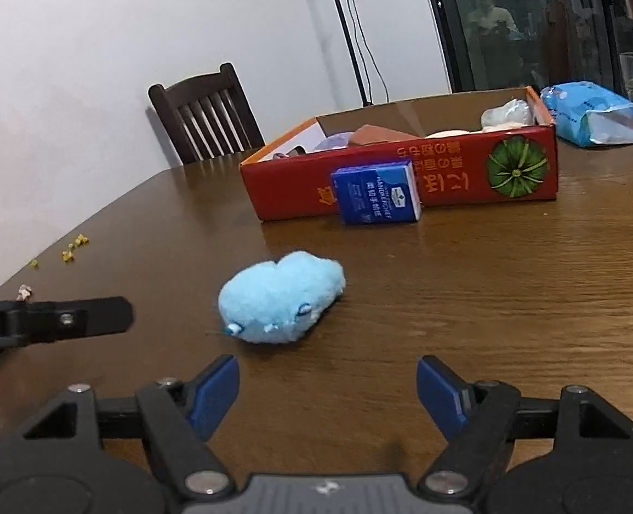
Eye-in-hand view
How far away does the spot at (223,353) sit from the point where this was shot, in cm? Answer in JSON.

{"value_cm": 27.3}

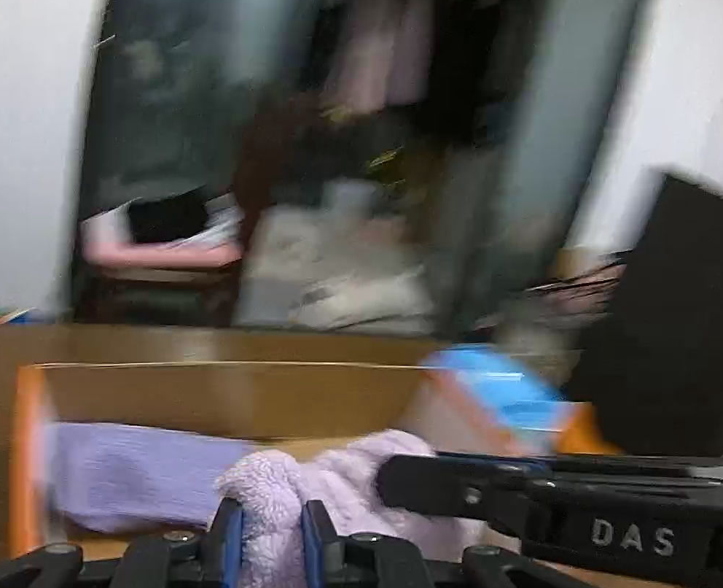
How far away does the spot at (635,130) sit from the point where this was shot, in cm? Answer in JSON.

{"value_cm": 239.1}

